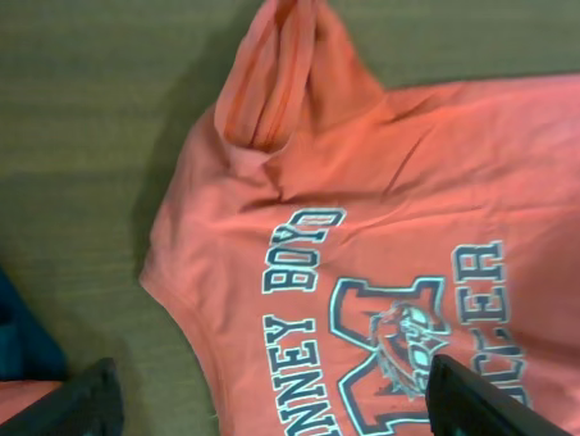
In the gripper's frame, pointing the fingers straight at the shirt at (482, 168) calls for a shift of 19.1 cm right and 4.6 cm down.
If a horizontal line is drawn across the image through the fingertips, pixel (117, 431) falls below it.
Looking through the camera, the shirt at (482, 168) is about 38.8 cm away.
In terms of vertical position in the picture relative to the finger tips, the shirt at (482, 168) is further up.
